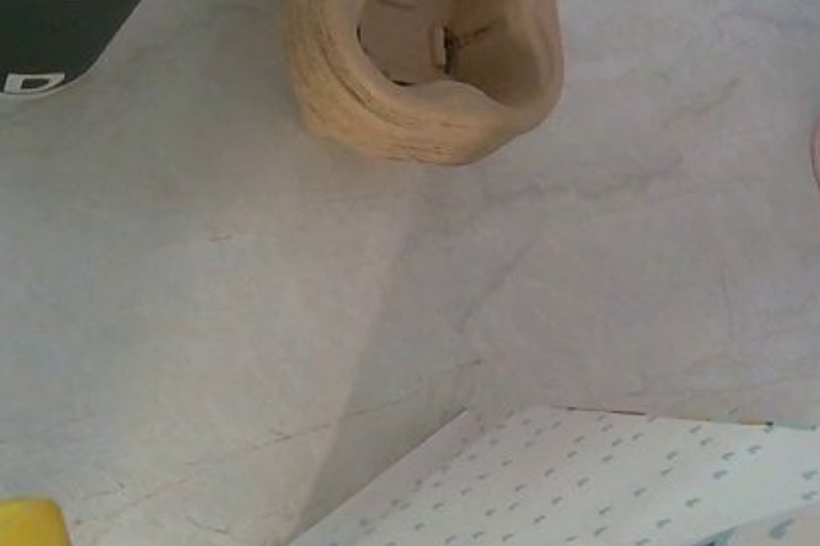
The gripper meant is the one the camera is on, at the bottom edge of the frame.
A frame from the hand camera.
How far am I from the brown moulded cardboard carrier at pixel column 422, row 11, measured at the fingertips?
11.1 inches
